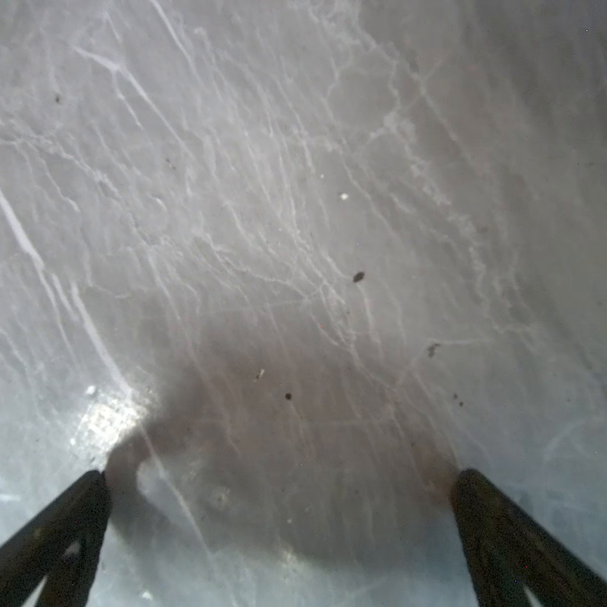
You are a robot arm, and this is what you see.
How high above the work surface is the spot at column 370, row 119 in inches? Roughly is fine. Around 0 inches
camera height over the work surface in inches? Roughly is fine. Around 4 inches
